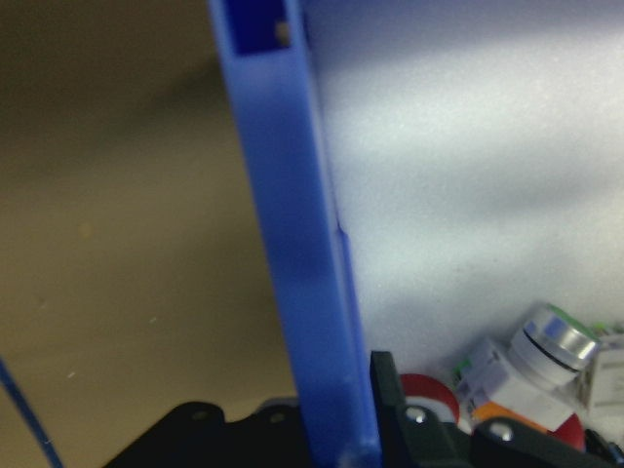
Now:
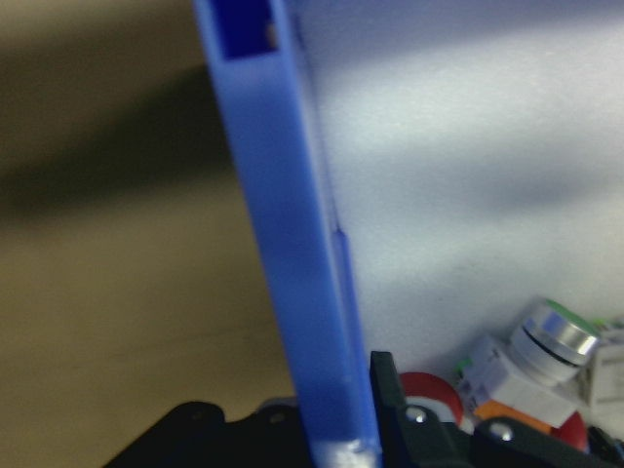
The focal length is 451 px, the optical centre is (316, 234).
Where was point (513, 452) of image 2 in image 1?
on the gripper
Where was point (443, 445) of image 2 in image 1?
on the gripper
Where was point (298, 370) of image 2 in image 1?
on the gripper
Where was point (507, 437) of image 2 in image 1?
on the gripper
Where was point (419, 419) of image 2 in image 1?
on the gripper
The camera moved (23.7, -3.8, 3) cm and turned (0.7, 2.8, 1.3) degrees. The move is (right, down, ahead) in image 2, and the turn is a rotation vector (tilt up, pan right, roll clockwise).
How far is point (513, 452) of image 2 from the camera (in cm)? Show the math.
Match in image 1: it moves with the camera, so can't triangulate
Estimated depth: about 9.7 cm
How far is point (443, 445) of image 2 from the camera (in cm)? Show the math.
Match in image 1: it moves with the camera, so can't triangulate
Estimated depth: about 9.8 cm
